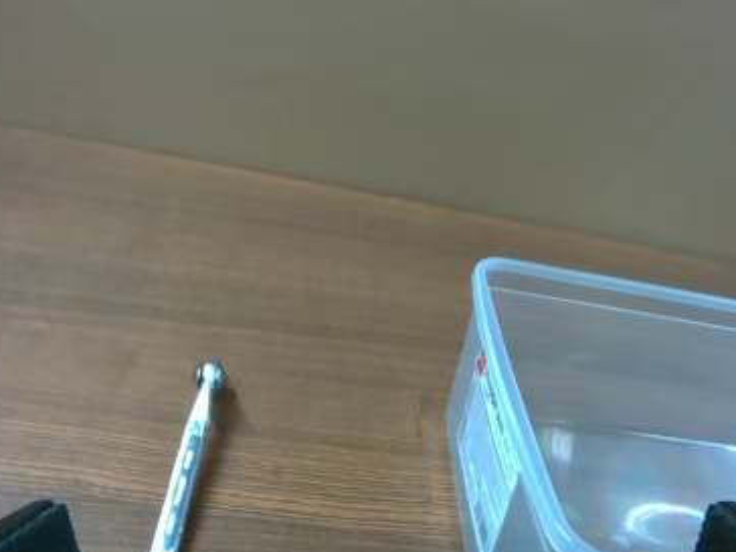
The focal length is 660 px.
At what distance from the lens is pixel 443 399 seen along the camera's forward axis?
0.383 metres

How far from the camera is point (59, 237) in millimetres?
449

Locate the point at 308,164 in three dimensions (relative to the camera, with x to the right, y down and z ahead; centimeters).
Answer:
(-5.4, -10.1, 61.0)

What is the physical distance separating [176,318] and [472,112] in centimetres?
32.7

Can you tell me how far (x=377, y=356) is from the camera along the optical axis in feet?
1.331

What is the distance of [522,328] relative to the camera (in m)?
0.343

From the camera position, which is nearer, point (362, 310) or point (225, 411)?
point (225, 411)

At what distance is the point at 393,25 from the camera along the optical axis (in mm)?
547

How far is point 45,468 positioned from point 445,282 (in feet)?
1.002

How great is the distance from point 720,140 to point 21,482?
60.6 cm

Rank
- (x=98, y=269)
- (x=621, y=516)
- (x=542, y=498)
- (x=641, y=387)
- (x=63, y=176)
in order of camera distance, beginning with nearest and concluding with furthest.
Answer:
(x=542, y=498)
(x=621, y=516)
(x=641, y=387)
(x=98, y=269)
(x=63, y=176)

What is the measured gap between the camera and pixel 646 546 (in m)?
0.314

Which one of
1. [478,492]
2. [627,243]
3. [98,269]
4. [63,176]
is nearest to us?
[478,492]

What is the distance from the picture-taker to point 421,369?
0.404 m

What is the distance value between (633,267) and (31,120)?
21.93 inches

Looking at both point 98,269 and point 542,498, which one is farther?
point 98,269

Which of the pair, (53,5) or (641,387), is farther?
(53,5)

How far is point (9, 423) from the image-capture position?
0.307 meters

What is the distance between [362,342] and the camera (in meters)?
0.415

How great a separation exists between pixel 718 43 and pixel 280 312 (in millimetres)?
437

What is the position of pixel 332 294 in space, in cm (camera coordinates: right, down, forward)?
(-2.4, 1.3, 45.5)

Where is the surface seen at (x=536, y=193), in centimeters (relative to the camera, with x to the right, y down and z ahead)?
(16.1, -7.9, 62.4)

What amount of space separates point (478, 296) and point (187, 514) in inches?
6.23
